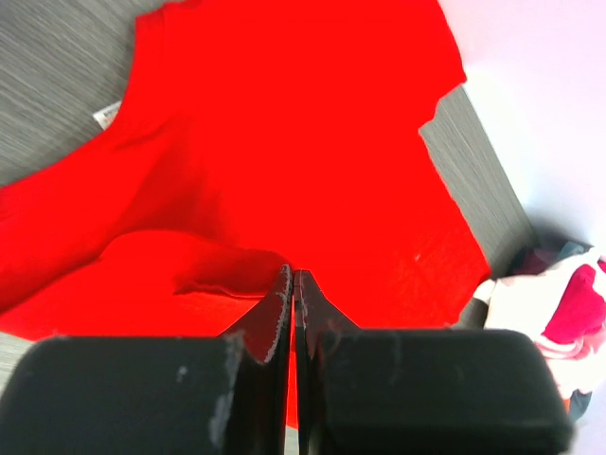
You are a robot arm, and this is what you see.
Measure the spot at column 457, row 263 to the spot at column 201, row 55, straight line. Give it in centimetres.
49.4 centimetres
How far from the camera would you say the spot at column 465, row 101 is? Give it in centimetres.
49.4 centimetres
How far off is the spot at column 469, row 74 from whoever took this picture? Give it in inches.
18.4 inches
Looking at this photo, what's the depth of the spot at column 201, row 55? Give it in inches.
10.9 inches
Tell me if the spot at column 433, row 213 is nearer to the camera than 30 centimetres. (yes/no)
no
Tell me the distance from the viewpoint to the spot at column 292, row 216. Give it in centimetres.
37.5 centimetres
